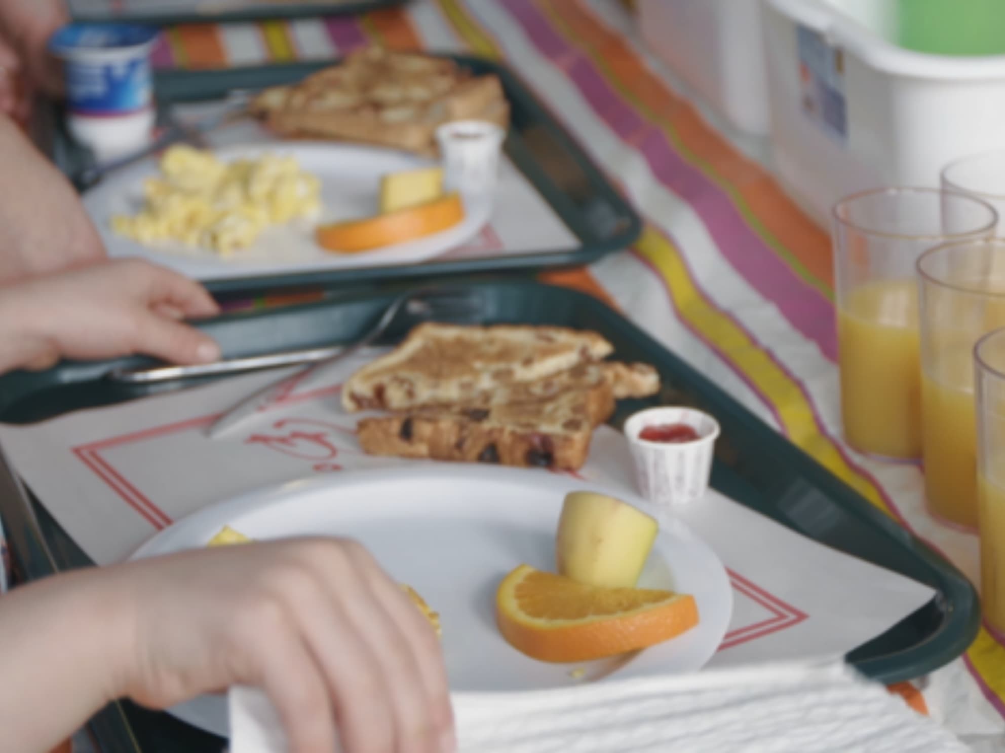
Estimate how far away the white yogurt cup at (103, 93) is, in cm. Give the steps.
Endpoints: (103, 23), (103, 164)
Actual span ≈ 9.0 cm
Apparent span = 164 - 23 = 141 px
Focal length ≈ 2690 px
Distance from the camera = focal length × actual span / apparent span = 2690 × 9.0 / 141 = 171.7 cm
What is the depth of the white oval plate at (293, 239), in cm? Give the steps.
Endpoints: (95, 227), (491, 191)
Actual span ≈ 22.8 cm
Apparent span = √((491 - 95)² + (227 - 191)²) = 398 px
Distance from the camera = focal length × actual span / apparent span = 2690 × 22.8 / 398 = 154.1 cm
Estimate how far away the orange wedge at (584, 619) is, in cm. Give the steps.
Endpoints: (497, 587), (697, 625)
Actual span ≈ 8.2 cm
Apparent span = √((697 - 497)² + (625 - 587)²) = 204 px
Distance from the camera = focal length × actual span / apparent span = 2690 × 8.2 / 204 = 108.1 cm
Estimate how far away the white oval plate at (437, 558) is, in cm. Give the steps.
Endpoints: (135, 555), (731, 585)
Actual span ≈ 25.9 cm
Apparent span = √((731 - 135)² + (585 - 555)²) = 597 px
Distance from the camera = focal length × actual span / apparent span = 2690 × 25.9 / 597 = 116.7 cm
